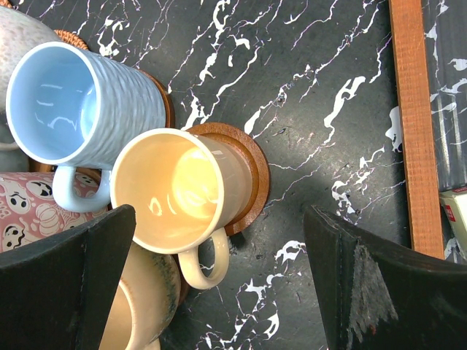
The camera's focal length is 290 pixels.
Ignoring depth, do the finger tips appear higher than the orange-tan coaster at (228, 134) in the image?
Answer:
no
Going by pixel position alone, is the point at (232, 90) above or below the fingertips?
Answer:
above
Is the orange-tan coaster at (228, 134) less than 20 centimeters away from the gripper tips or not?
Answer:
yes
